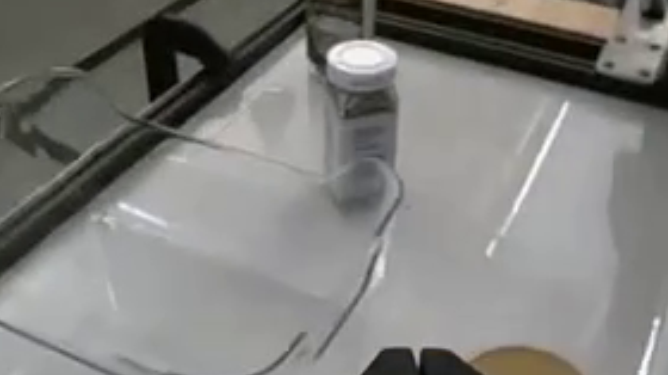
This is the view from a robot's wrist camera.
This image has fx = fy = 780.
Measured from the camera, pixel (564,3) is 32 in away.
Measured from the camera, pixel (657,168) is 23 in away.
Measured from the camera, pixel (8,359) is 17 in away.
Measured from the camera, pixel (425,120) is 26 in away.
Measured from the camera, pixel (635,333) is 18 in away.
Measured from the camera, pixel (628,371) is 17 in away.
